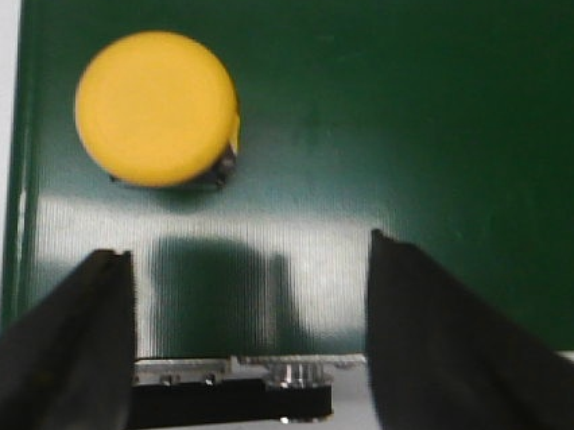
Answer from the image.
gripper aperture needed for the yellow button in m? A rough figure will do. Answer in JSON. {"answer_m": 0.04}
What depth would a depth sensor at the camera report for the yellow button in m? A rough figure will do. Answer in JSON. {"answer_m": 0.15}
